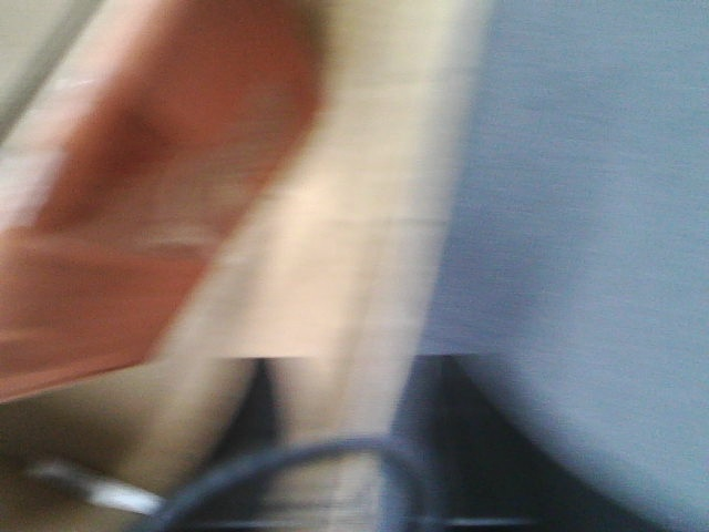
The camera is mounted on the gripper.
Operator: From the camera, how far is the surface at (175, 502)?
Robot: Looks like 68 mm.
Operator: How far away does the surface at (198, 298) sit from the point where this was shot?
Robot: Estimated at 295 mm.
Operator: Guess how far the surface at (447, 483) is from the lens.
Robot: The surface at (447, 483) sits about 83 mm away.
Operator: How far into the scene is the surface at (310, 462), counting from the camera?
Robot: That's 229 mm.
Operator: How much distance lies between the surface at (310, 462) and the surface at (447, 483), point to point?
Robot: They're about 158 mm apart.
